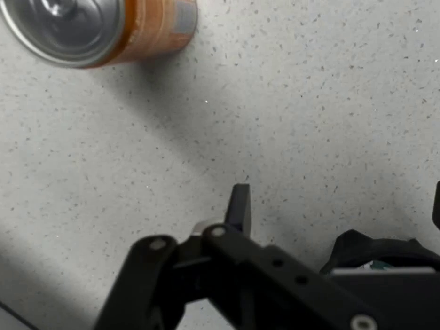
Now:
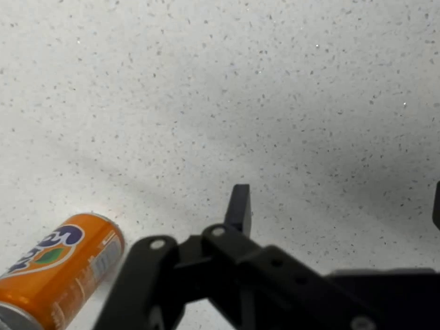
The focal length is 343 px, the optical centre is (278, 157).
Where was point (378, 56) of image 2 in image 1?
out of view
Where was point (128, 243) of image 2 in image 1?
[200, 30]
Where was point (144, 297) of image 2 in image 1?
on the gripper
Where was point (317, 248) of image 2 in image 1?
[436, 98]
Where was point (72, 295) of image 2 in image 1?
[154, 9]
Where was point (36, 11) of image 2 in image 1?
out of view
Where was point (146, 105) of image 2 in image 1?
out of view
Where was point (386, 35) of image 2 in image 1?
out of view
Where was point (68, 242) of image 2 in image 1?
out of view
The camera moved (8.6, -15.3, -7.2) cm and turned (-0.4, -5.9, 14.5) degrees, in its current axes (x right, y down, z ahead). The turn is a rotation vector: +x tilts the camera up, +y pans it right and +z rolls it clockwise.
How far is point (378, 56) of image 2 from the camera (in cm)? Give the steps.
Same point in image 1: out of view, so can't triangulate
Depth ≈ 23.7 cm
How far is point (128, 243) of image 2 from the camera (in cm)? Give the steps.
Same point in image 1: (200, 30)
Lens distortion: small
Without the rotation = (200, 30) rotated by (0.4, 5.9, -14.5) degrees = (207, 49)
Shift in y = 49 - 243 = -194 px
Pixels from centre = 49 - 157 = -108 px
Depth = (focal length * move down - pixels from centre * move ahead) / shift = (343 * (-15.3) - (-108) * (-7.2)) / (-194) = (-5247.9 - 777.6) / (-194) = -6025.5 / (-194) = 31.1 cm
